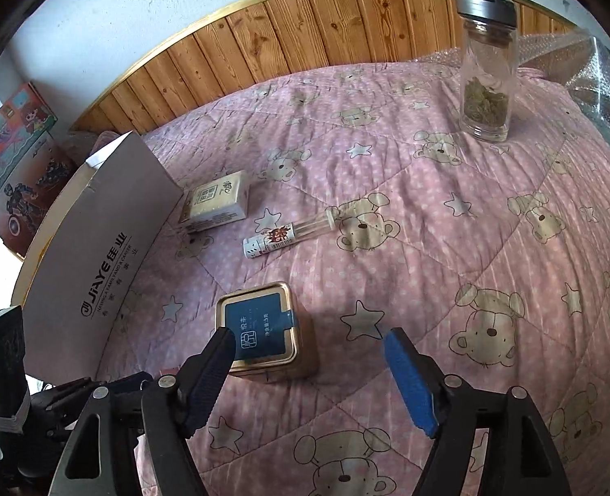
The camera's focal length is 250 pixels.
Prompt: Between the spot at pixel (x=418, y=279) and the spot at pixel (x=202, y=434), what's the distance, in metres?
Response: Roughly 0.198 metres in a straight line.

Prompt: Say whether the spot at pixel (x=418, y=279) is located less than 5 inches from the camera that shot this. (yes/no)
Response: No.

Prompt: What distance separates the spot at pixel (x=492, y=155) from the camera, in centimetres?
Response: Estimated at 20.5 centimetres.

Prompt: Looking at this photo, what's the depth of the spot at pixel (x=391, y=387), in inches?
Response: It's roughly 5.1 inches from the lens.

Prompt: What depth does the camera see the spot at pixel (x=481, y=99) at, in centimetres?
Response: About 19.9 centimetres.

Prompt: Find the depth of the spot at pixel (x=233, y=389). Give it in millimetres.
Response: Maybe 155 millimetres.

